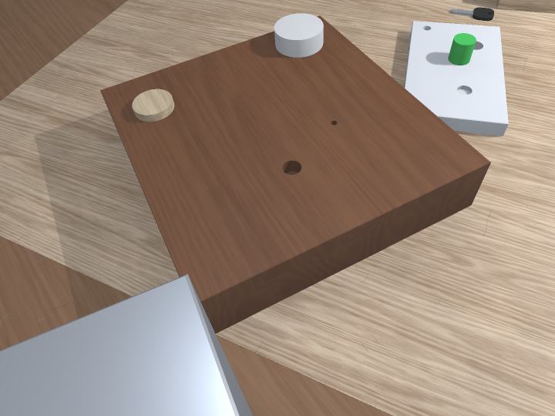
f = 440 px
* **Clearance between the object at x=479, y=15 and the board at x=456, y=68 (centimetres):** 3.2 cm
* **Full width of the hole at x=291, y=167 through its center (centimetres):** 1.2 cm
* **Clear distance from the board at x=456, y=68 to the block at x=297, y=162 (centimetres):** 0.8 cm
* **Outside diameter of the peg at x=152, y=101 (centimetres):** 2.9 cm
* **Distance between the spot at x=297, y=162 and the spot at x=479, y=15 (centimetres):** 30.1 cm
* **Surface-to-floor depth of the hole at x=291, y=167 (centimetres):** 1.0 cm
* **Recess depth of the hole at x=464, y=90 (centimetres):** 0.4 cm
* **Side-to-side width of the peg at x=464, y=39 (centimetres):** 1.8 cm
